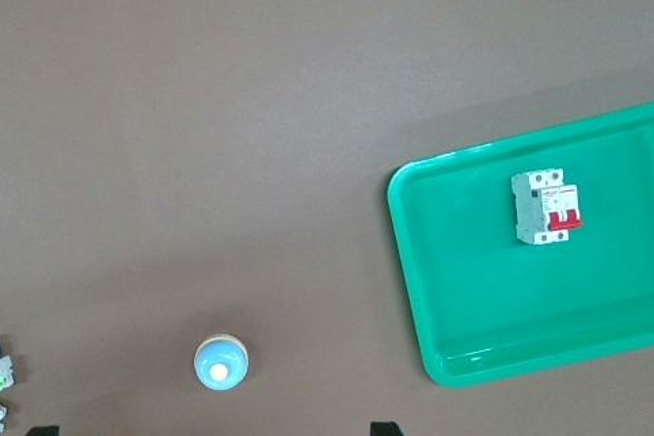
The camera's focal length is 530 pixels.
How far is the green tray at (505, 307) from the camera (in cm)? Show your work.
True size ≈ 26.3 cm
Edges: (529, 134), (579, 361)
Size in pixels = √((579 - 529)² + (361 - 134)²) = 232 px
Distance from the camera = focal length · true size / size in pixels = 530 · 26.3 / 232 = 60.1 cm
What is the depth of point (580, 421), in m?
0.62
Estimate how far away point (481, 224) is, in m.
0.60
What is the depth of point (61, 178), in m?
0.61
